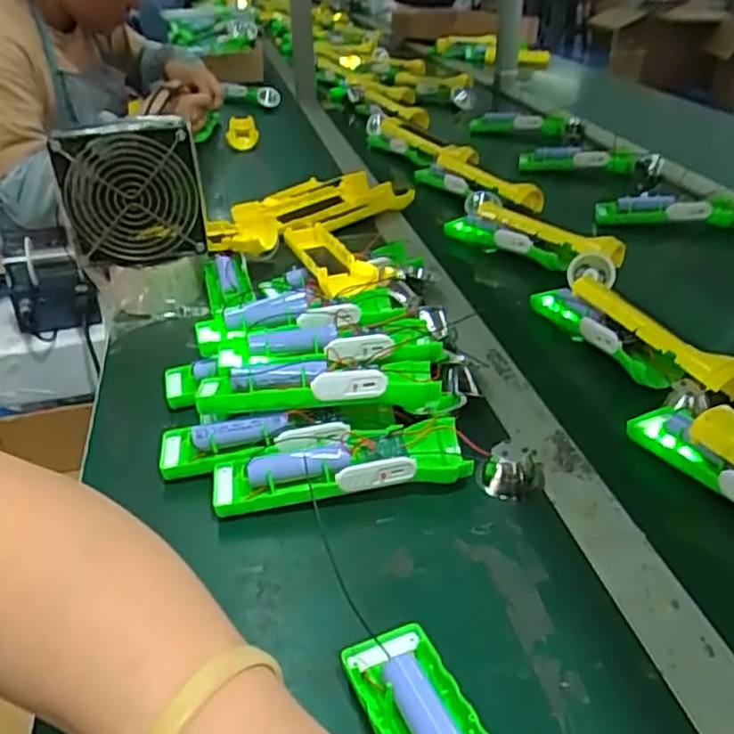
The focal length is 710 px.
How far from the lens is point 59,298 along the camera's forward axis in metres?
1.00

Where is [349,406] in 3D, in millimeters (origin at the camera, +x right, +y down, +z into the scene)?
(-12, 27, 485)

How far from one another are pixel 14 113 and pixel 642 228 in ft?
2.92

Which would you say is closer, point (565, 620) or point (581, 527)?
point (565, 620)

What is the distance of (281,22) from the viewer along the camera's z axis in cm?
246.0

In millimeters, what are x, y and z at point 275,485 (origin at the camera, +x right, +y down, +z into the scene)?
(-57, 75, 449)

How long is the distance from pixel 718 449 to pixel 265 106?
3.957 ft

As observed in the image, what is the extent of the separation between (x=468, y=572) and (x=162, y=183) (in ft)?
1.47

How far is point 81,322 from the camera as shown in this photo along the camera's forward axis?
1016 millimetres

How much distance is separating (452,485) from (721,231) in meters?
0.57

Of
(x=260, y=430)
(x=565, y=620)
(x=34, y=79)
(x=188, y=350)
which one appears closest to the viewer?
(x=565, y=620)

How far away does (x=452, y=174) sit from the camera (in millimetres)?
963

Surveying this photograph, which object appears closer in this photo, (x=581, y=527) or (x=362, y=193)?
(x=581, y=527)

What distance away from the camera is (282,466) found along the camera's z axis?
0.46 m

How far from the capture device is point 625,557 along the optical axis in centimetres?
41.2

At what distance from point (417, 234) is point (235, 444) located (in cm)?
49.0

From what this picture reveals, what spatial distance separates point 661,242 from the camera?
866 millimetres

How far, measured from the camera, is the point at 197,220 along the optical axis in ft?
2.19

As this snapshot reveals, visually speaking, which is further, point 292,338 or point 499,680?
point 292,338

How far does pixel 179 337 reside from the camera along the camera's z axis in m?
0.65

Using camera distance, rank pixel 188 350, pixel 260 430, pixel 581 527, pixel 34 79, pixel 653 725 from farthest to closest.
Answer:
pixel 34 79 → pixel 188 350 → pixel 260 430 → pixel 581 527 → pixel 653 725

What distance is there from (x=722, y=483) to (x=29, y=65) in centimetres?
107.8

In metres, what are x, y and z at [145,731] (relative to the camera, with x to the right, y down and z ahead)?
(-0.063, 0.103, 0.202)
